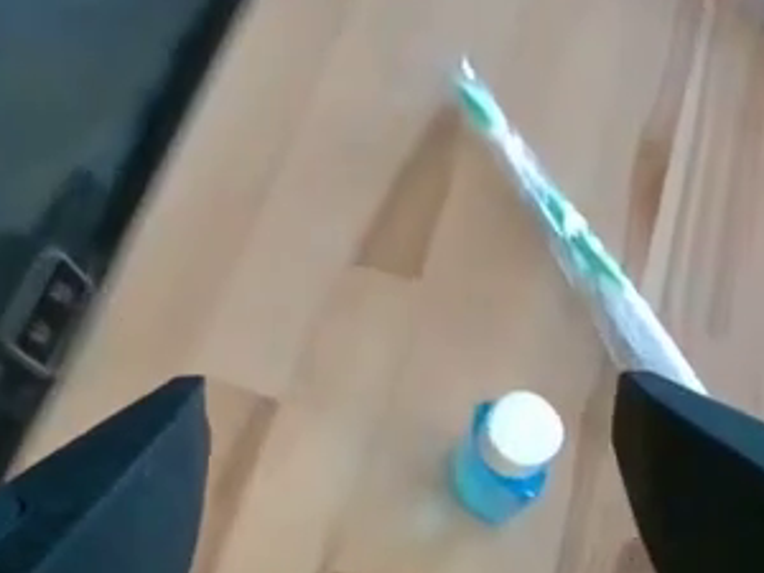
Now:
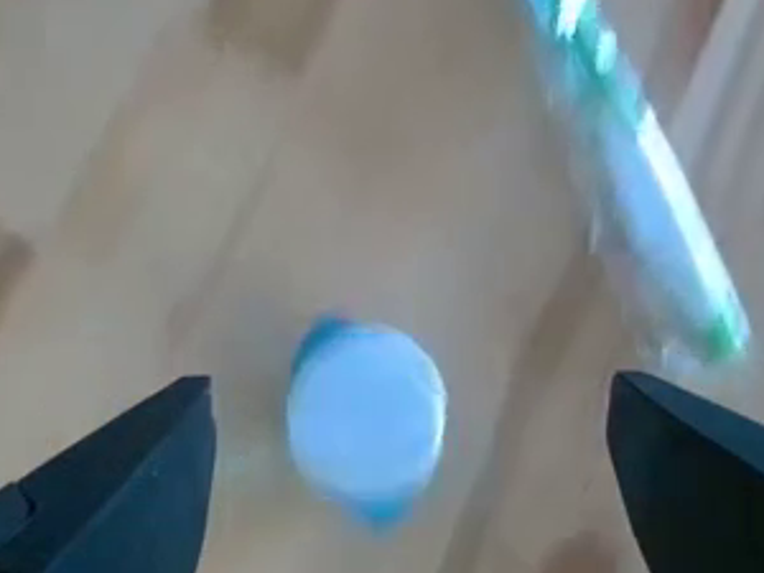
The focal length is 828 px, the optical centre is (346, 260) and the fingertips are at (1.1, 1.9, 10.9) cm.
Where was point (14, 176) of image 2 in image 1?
[259, 361]
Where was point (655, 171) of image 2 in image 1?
[638, 313]
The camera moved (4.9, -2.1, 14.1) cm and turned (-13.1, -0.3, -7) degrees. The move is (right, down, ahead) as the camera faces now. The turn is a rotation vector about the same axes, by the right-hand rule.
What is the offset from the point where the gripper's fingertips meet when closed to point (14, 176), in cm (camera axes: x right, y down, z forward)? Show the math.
Same point in image 1: (259, 361)
Lens distortion: small
With the camera's turn undone = (259, 361) rotated by (13.1, 0.3, 7) degrees = (263, 160)
Shift in x = 263 − 14 = 249 px
Pixels from centre = 263 − 346 = -83 px
Depth = (focal length × move right − pixels from centre × move ahead) / shift = (828 × 4.9 − (-83) × 14.1) / 249 = (4057.2 − (-1170.3)) / 249 = 5227.5 / 249 = 21.0 cm
Right of the camera = (x − centre x) × depth / focal length = (14 − 346) × 21.0 / 828 = -8.4 cm
Down from the camera = (y − centre y) × depth / focal length = (176 − 260) × 21.0 / 828 = -2.1 cm
Offset = (right, down, depth) − fingertips = (-8.4, -2.1, 21.0) − (1.1, 1.9, 10.9) = (-9.5, -4.0, 10.1) cm
Is that point where the fingertips would close? no
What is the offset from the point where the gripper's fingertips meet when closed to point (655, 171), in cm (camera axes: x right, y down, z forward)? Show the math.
Same point in image 1: (638, 313)
Lens distortion: small, but the parallax is too slight for a reliable depth
Estimated depth ≈ 20.4 cm
Right of the camera = (x − centre x) × depth / focal length = (655 − 346) × 20.4 / 828 = 7.6 cm
Down from the camera = (y − centre y) × depth / focal length = (171 − 260) × 20.4 / 828 = -2.2 cm
Offset = (right, down, depth) − fingertips = (7.6, -2.2, 20.4) − (1.1, 1.9, 10.9) = (6.5, -4.1, 9.5) cm
Is that point where the fingertips would close? no
